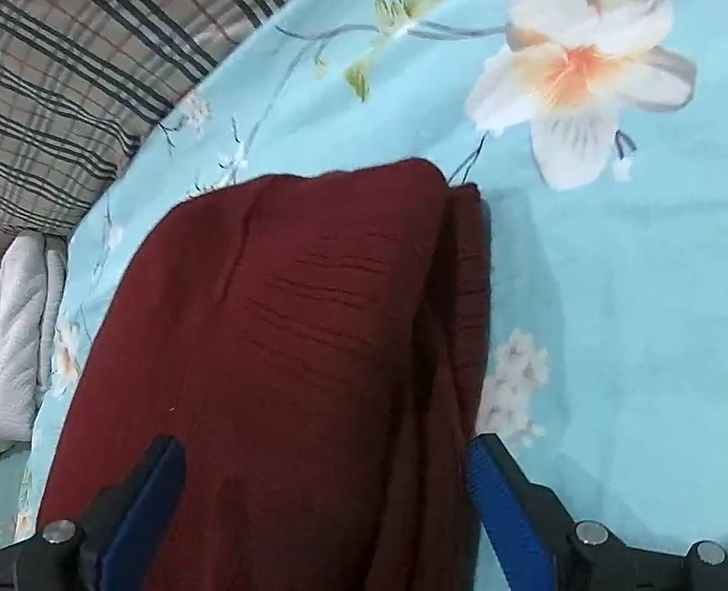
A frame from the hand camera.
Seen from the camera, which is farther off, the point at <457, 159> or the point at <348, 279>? point at <457, 159>
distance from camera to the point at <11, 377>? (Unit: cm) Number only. 48.8
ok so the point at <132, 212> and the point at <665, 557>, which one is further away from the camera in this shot point at <132, 212>
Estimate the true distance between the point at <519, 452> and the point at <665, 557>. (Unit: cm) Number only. 6.2
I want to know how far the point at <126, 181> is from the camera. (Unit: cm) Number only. 44.2
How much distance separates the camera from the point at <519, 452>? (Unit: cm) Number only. 12.5
